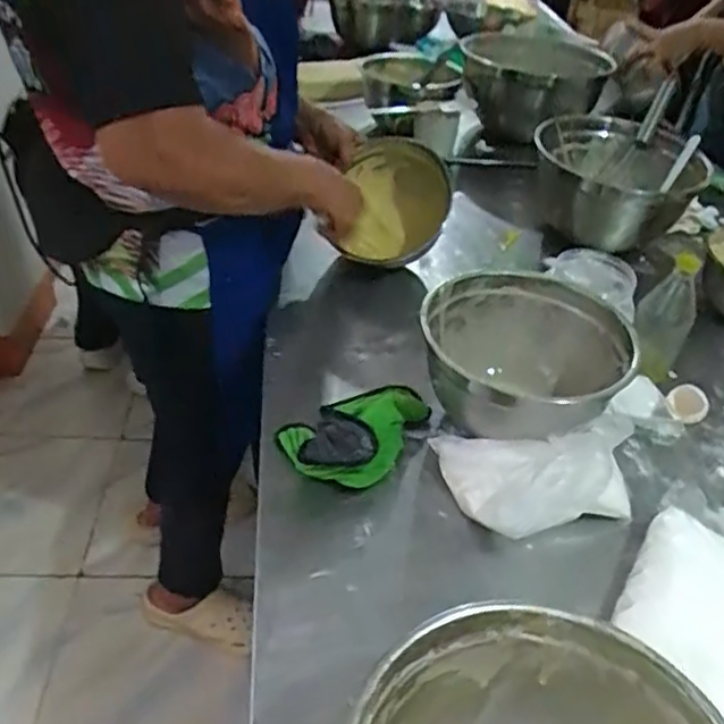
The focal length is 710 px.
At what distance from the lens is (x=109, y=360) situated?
1949 millimetres

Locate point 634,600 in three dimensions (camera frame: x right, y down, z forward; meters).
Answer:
(0.241, 0.211, 0.625)

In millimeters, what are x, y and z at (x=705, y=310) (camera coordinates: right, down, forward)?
(516, -78, 1064)

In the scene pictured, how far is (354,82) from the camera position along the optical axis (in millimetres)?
1571

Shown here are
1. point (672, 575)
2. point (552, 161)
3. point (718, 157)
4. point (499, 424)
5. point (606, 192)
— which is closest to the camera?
point (672, 575)

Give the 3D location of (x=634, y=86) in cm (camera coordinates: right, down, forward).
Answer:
(61.4, -61.9, 159.1)

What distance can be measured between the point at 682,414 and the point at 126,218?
2.367ft

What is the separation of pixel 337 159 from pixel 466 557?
0.617 metres

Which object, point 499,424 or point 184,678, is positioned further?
point 184,678

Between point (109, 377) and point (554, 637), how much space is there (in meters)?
1.642

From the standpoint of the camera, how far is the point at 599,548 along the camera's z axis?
29.08 inches

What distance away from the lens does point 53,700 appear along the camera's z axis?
51.91 inches

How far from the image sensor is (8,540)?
5.196 ft

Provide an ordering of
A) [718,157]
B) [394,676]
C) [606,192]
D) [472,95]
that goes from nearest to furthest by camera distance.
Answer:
[394,676], [606,192], [472,95], [718,157]

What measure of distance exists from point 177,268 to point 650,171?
2.720 feet

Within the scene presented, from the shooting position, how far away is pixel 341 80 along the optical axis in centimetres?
148.9

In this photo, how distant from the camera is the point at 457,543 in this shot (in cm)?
70.8

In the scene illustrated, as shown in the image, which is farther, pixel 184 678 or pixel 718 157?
pixel 718 157

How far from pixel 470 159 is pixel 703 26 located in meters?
0.590

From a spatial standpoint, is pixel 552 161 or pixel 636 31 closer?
pixel 552 161

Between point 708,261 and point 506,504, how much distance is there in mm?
677

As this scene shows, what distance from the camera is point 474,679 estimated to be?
536 mm

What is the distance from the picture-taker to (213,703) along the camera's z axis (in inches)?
49.69
